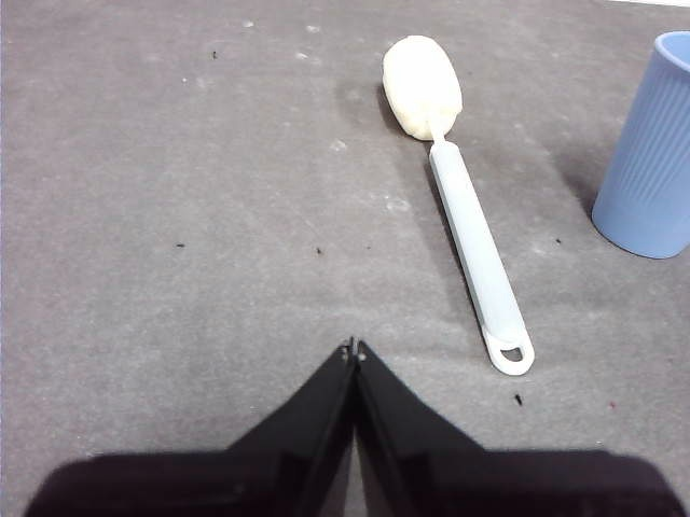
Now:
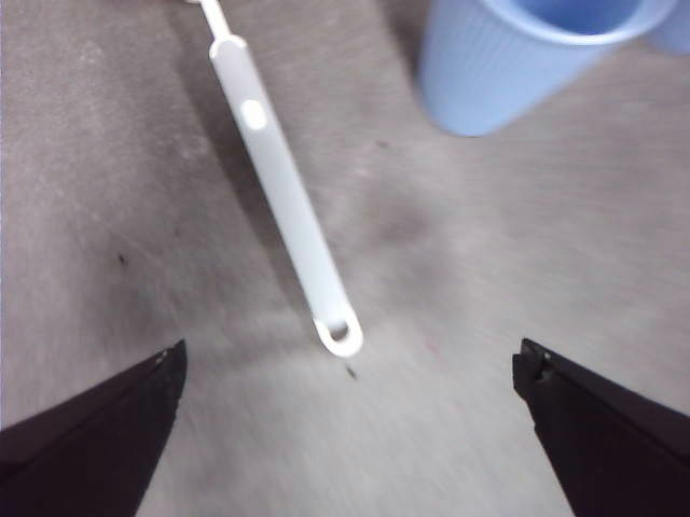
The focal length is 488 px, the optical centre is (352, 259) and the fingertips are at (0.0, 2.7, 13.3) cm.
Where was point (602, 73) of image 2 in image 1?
out of view
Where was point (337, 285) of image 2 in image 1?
[513, 312]
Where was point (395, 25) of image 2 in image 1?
[572, 181]
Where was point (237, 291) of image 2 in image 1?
[411, 297]
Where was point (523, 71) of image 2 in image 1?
out of view
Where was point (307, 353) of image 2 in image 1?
[472, 365]
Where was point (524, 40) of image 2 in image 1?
out of view
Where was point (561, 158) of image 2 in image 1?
out of view
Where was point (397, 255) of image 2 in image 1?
[572, 317]
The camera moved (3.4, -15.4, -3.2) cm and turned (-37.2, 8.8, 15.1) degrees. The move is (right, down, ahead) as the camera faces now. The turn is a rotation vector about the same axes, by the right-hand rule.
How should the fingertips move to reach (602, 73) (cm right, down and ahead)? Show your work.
Match in image 1: out of view, so can't triangulate
Depth by eye ≈ 29.1 cm
Right of the camera ≈ 14.7 cm
Down from the camera ≈ -11.0 cm
Offset = (right, down, depth) - fingertips = (14.7, -11.0, 29.1) - (0.0, 2.7, 13.3) = (14.7, -13.7, 15.8) cm
Between the fingers? no
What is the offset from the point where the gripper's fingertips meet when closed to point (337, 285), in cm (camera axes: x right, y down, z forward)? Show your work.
Match in image 1: (513, 312)
Lens distortion: small
With the camera's turn undone = (513, 312) rotated by (37.2, -8.8, -15.1) degrees = (415, -70)
Parallax in y = -70 - 285 = -355 px
Pixels from centre = -70 - 259 = -329 px
Depth = (focal length · move down - pixels from centre · move ahead) / parallax = (488 · (-15.4) - (-329) · (-3.2)) / (-355) = (-7515.2 - 1052.8) / (-355) = -8568 / (-355) = 24.1 cm
Right of the camera = (x - centre x) · depth / focal length = (337 - 352) · 24.1 / 488 = -0.7 cm
Down from the camera = (y - centre y) · depth / focal length = (285 - 259) · 24.1 / 488 = 1.3 cm
Offset = (right, down, depth) - fingertips = (-0.7, 1.3, 24.1) - (0.0, 2.7, 13.3) = (-0.7, -1.4, 10.8) cm
Between the fingers? no
